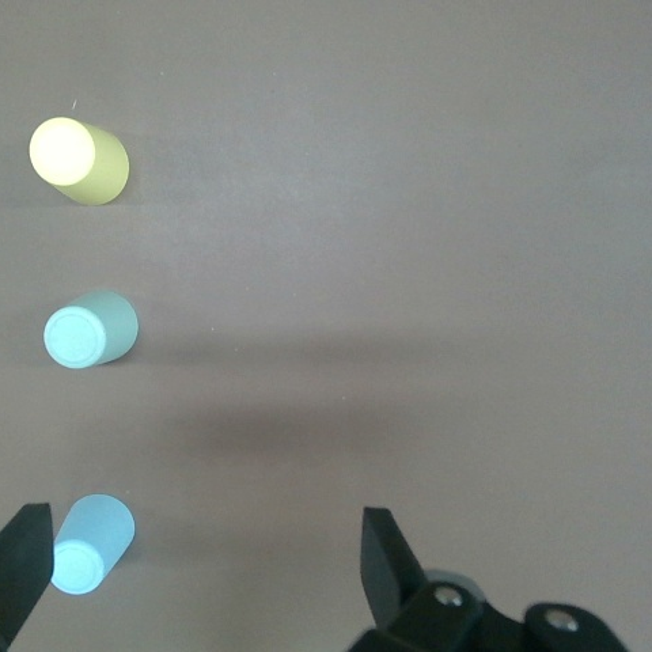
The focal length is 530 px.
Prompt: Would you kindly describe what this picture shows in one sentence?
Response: Three cup-like objects, one pale yellow, one teal and one light blue, are spread down the left side of a plain grey surface, with black gripper fingers at the bottom edge.

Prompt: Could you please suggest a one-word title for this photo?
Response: Cups

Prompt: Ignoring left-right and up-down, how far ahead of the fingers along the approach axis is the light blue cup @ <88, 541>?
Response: 32 cm

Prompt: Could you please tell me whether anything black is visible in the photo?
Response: Yes, there is.

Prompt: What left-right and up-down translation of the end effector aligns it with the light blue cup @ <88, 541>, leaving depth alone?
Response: Left 14 cm and down 18 cm

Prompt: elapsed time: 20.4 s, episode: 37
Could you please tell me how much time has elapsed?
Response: The elapsed time is 20.4 s.

